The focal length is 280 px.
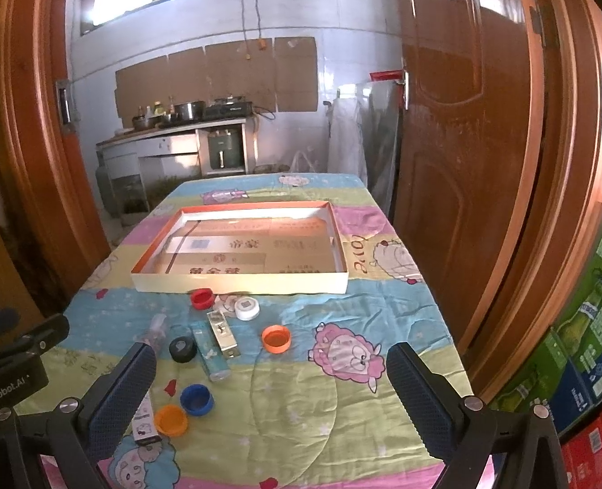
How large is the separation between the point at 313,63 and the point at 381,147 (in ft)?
3.066

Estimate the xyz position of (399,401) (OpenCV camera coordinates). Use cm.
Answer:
(9.6, 14.4, 21.7)

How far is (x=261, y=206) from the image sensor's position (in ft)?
1.727

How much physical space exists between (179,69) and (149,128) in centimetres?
67.2

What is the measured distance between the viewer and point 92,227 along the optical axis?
0.391 meters

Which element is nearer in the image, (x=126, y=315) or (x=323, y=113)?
(x=126, y=315)

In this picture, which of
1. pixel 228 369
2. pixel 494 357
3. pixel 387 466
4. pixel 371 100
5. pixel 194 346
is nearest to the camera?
pixel 387 466

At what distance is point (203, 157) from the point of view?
179.8 centimetres

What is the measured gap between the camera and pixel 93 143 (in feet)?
6.716

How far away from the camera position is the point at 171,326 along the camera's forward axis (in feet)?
0.972

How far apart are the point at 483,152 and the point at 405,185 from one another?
0.642 m

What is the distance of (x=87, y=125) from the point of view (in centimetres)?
194.8

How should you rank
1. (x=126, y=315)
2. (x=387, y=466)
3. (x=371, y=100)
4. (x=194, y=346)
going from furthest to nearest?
1. (x=371, y=100)
2. (x=126, y=315)
3. (x=194, y=346)
4. (x=387, y=466)

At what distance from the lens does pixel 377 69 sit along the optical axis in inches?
75.09

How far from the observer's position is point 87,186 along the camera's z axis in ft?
1.228

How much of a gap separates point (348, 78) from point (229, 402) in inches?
92.52

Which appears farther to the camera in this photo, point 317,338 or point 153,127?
point 153,127

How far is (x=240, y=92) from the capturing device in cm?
198.0

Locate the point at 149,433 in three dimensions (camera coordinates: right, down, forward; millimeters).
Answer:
(-128, 163, 171)

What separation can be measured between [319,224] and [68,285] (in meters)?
0.457

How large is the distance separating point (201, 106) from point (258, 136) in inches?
22.56

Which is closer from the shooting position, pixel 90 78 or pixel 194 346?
pixel 194 346

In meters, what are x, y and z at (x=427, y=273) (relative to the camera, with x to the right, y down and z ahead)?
(0.456, 0.095, 0.914)
